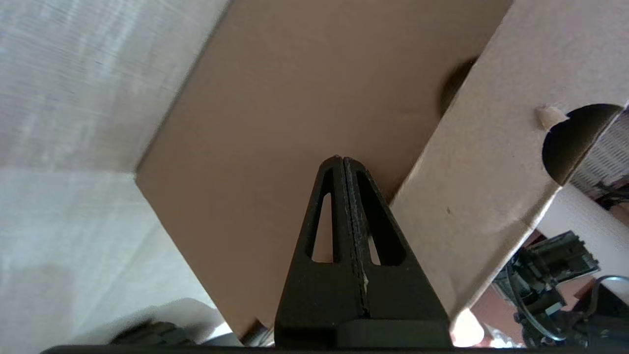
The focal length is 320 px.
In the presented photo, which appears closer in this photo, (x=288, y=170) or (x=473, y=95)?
(x=473, y=95)

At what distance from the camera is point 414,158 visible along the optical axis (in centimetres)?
11.8

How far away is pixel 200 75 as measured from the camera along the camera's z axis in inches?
7.00

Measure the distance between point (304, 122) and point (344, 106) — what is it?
2.0cm

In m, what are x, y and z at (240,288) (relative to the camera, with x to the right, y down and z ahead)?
(-0.038, 0.054, 0.160)

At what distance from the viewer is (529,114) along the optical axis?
10.1 centimetres

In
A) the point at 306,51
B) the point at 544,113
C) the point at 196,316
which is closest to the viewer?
the point at 544,113

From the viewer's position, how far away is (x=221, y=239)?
16.7cm

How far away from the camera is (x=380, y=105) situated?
5.06 inches

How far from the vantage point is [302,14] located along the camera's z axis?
0.149 metres

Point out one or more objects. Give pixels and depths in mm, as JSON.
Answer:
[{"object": "box wall", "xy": [274, 98], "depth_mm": 154}]

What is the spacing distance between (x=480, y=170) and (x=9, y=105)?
0.188 metres

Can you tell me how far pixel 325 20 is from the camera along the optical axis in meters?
0.143

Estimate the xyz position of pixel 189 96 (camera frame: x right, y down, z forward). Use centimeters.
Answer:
(-7.2, -4.8, 18.2)

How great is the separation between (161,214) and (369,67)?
0.483 ft

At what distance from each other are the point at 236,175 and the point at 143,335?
30.3 centimetres

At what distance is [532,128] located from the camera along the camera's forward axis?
101 millimetres

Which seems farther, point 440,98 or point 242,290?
point 242,290
